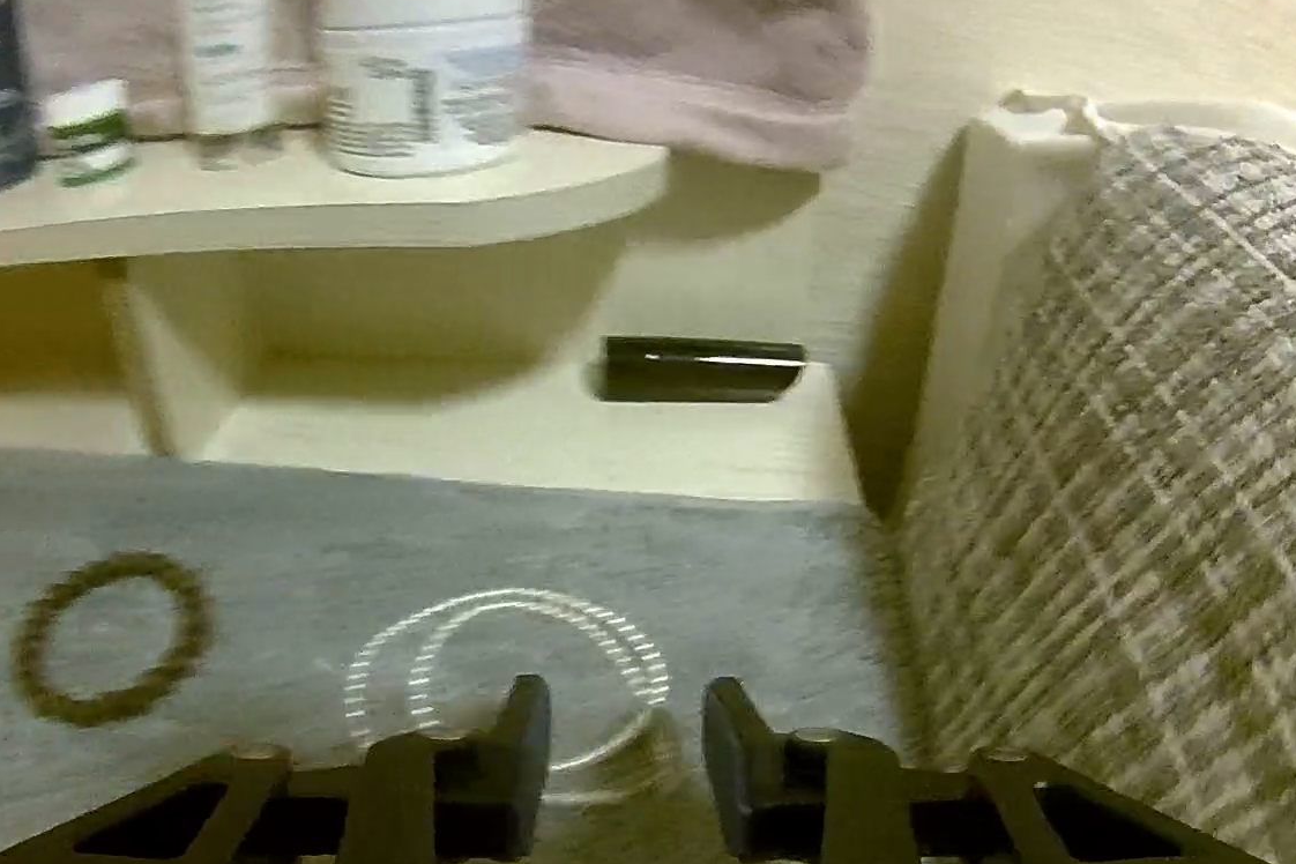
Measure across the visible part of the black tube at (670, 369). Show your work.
Real size ≈ 7.9 cm
Edges: (597, 369), (803, 371)
Apparent size = √((803 − 597)² + (371 − 369)²) = 206 px
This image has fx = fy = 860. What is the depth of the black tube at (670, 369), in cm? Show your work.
Distance = focal length × real size / apparent size = 860 × 7.9 / 206 = 33.0 cm
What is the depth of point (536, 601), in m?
0.23
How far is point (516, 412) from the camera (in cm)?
32.1
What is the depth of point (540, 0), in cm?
24.8
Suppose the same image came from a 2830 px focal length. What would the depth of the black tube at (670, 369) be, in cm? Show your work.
Distance = focal length × real size / apparent size = 2830 × 7.9 / 206 = 108.5 cm
